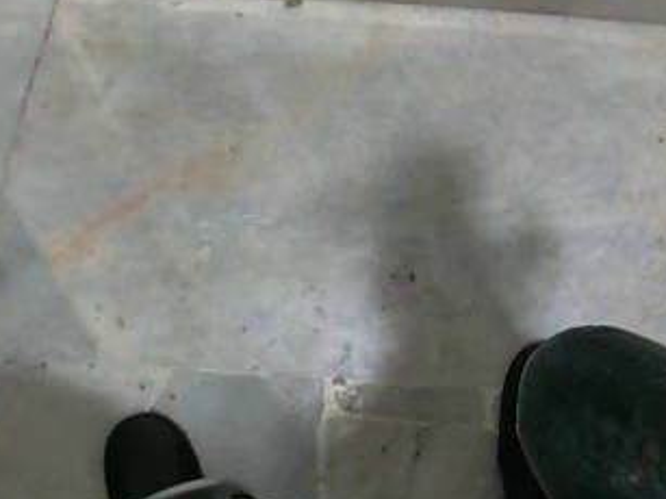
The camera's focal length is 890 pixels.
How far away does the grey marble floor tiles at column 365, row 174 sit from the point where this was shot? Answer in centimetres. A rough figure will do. 67
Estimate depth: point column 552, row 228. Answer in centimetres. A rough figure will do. 69
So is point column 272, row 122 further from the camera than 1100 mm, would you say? No.
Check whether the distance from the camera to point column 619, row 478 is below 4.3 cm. No.
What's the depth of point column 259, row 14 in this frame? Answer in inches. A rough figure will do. 26
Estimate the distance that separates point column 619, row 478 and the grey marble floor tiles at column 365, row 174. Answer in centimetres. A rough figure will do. 59
